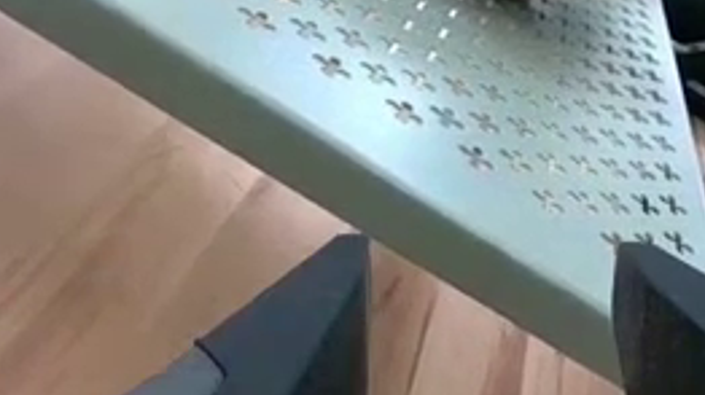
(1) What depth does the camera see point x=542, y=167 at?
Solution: 17.8 cm.
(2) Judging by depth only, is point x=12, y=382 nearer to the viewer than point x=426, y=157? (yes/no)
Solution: No.
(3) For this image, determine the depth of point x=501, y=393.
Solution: 34.6 cm.
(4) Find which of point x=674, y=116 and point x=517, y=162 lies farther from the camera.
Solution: Point x=674, y=116.
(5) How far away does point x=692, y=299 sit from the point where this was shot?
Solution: 8.6 cm.
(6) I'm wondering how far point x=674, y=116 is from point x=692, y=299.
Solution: 16.8 cm.
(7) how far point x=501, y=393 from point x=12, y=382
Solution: 18.0 cm.
